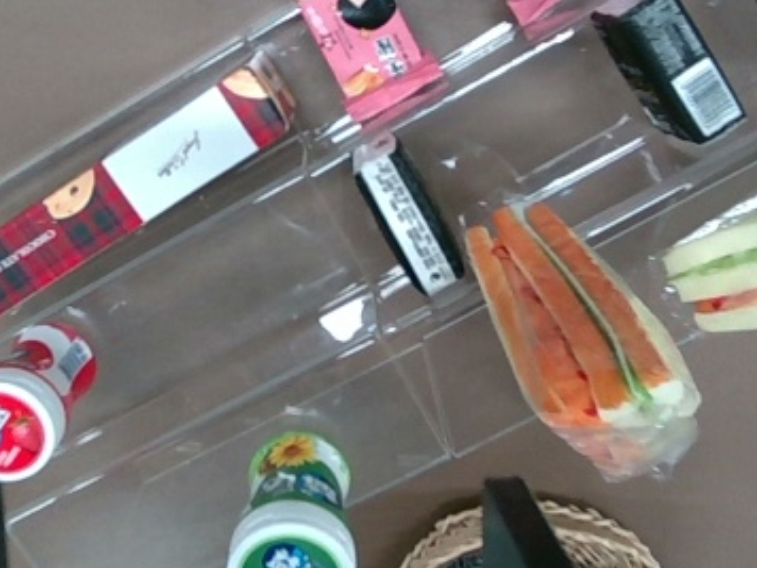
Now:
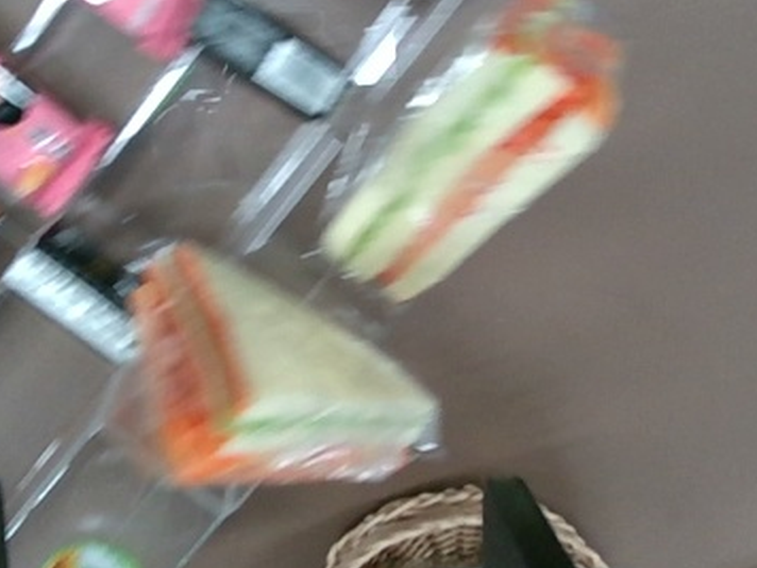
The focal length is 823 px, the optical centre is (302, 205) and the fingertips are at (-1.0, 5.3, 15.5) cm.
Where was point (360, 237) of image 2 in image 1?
[714, 261]
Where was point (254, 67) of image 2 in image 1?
[676, 73]
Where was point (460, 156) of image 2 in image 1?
out of view
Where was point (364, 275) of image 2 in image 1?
[687, 295]
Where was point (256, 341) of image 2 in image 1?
[646, 322]
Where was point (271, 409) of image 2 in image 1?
[665, 390]
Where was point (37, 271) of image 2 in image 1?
[382, 177]
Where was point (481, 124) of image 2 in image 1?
out of view
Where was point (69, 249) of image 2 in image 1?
[412, 168]
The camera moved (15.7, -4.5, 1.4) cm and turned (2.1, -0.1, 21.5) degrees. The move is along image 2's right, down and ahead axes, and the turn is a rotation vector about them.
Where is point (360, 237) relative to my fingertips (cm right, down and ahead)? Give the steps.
Same point in image 1: (714, 261)
Lens distortion: small
Corrected for the turn = (714, 261) rotated by (-2.1, 0.1, -21.5) degrees = (713, 135)
Disparity in x = 713 - 360 = 353 px
Pixels from centre = 713 - 302 = 411 px
Depth = (focal length · move right - pixels from centre · move ahead) / disparity = (823 · 15.7 - 411 · 1.4) / 353 = (12921.1 - 575.4) / 353 = 12345.7 / 353 = 35.0 cm
Right of the camera = (x - centre x) · depth / focal length = (360 - 302) · 35.0 / 823 = 2.5 cm
Down from the camera = (y - centre y) · depth / focal length = (237 - 205) · 35.0 / 823 = 1.4 cm
From the fingertips = (right, down, depth) - fingertips = (2.5, 1.4, 35.0) - (-1.0, 5.3, 15.5) = (3.5, -3.9, 19.5) cm
Between the fingers? no
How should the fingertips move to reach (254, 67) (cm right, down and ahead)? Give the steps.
Same point in image 1: (676, 73)
Lens distortion: small
Corrected for the turn = (676, 73) rotated by (-2.1, 0.1, -21.5) degrees = (606, -24)
Disparity in x = 606 - 254 = 352 px
Pixels from centre = 606 - 302 = 304 px
Depth = (focal length · move right - pixels from centre · move ahead) / disparity = (823 · 15.7 - 304 · 1.4) / 352 = (12921.1 - 425.6) / 352 = 12495.5 / 352 = 35.5 cm
Right of the camera = (x - centre x) · depth / focal length = (254 - 302) · 35.5 / 823 = -2.1 cm
Down from the camera = (y - centre y) · depth / focal length = (67 - 205) · 35.5 / 823 = -6.0 cm
From the fingertips = (right, down, depth) - fingertips = (-2.1, -6.0, 35.5) - (-1.0, 5.3, 15.5) = (-1.1, -11.3, 20.0) cm
Between the fingers? no
